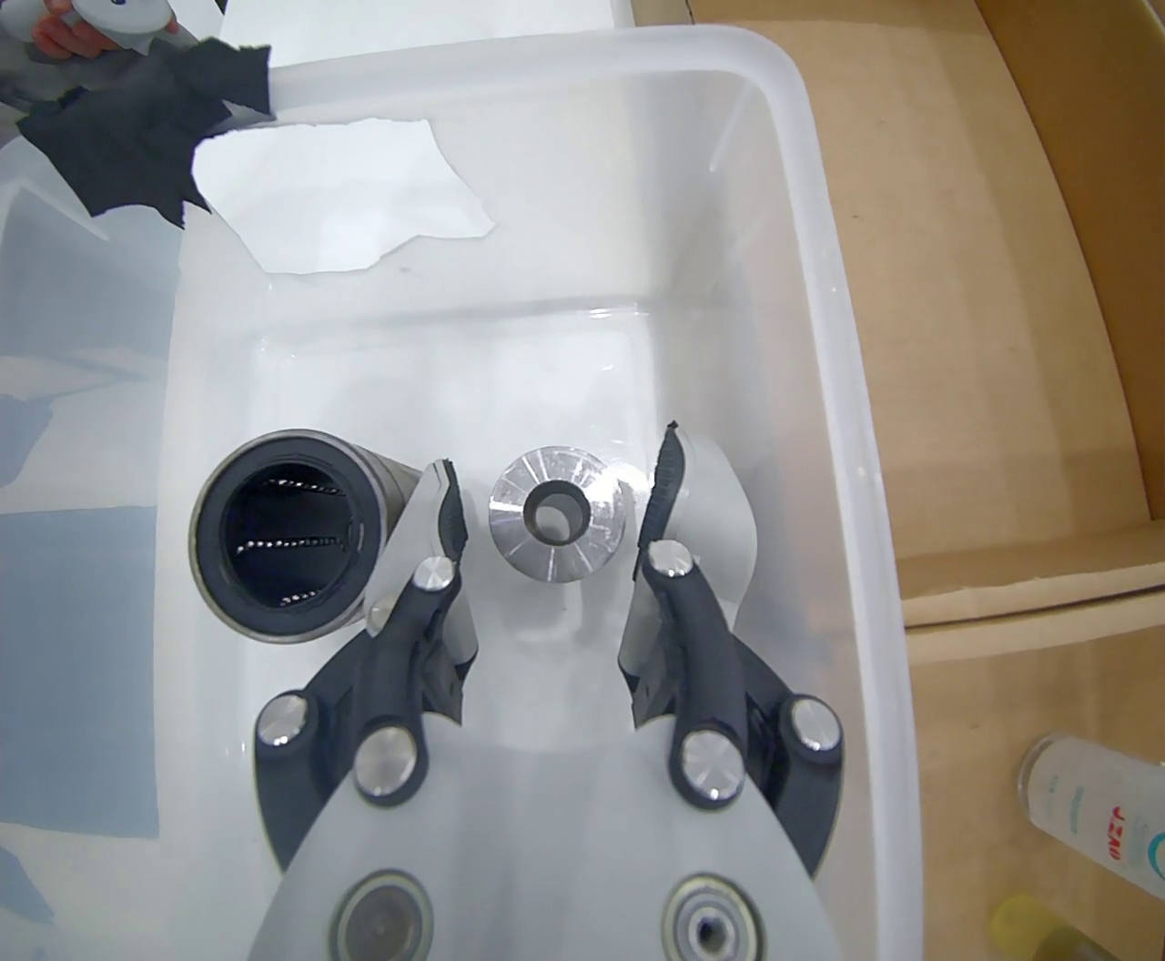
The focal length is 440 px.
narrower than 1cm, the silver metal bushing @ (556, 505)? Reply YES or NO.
NO.
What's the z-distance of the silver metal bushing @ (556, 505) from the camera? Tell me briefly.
Approximately 11.7cm.
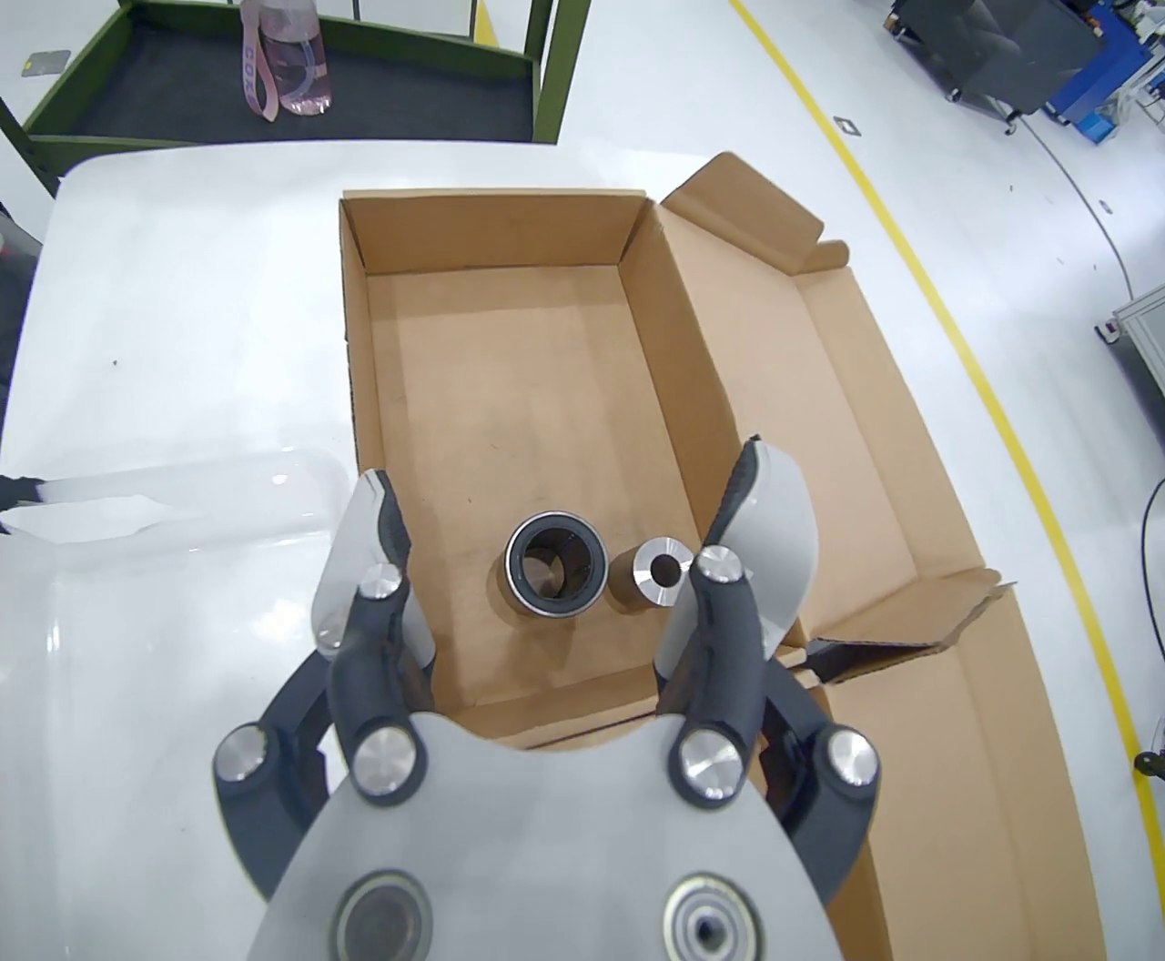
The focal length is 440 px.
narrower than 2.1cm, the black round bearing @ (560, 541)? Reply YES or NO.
NO.
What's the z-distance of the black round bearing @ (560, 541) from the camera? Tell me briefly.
Approximately 23.8cm.
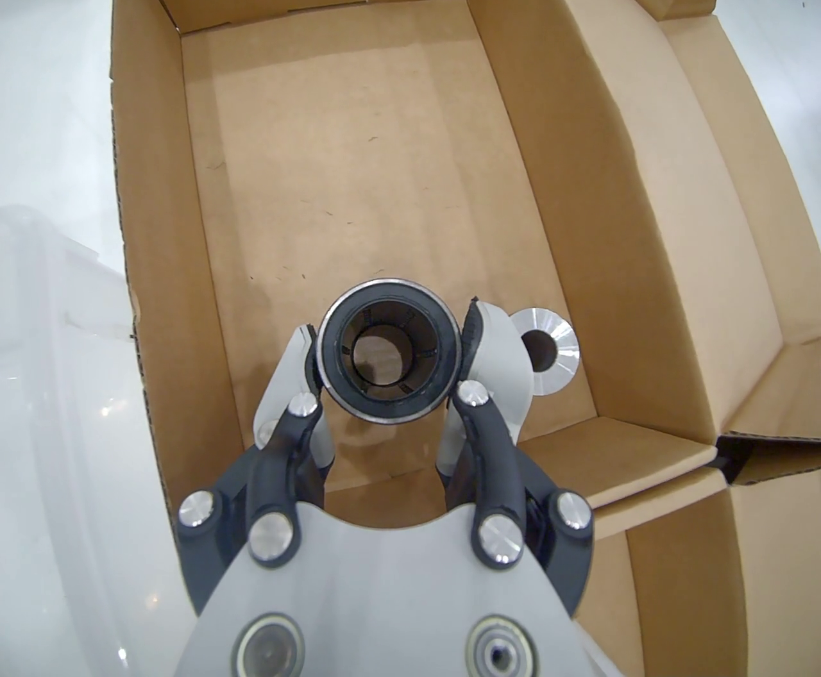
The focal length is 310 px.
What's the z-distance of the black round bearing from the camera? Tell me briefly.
Approximately 17.6cm.
